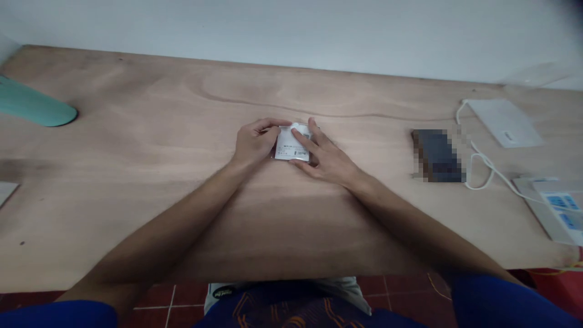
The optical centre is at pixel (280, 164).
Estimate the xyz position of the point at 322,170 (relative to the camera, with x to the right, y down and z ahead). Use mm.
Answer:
(74, 14, 251)

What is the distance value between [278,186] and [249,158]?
9.2cm

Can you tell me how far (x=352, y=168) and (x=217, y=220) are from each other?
0.839 ft

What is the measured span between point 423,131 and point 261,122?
1.227ft

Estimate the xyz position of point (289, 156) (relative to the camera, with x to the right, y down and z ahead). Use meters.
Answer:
(0.018, -0.020, 0.280)

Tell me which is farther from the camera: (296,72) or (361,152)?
(296,72)

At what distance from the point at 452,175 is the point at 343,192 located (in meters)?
0.235

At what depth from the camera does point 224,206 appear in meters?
0.247

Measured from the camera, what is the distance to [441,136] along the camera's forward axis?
335 millimetres

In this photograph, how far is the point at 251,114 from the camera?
0.319 meters

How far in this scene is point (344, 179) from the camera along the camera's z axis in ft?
0.810

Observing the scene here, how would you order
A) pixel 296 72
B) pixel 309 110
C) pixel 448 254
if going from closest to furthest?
pixel 448 254
pixel 309 110
pixel 296 72

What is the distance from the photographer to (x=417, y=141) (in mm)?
332

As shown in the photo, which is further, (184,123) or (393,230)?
(184,123)

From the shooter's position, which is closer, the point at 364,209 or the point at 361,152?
the point at 364,209

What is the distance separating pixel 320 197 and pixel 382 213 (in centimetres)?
10.3

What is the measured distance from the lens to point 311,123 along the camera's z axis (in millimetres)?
268

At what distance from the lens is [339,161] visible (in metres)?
0.242

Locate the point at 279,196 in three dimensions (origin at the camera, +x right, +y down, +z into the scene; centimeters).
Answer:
(0.0, 7.7, 26.4)

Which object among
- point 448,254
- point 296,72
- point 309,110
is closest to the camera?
point 448,254

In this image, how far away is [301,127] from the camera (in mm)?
277

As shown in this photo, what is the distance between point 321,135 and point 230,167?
0.173m

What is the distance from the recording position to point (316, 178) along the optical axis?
0.256 meters
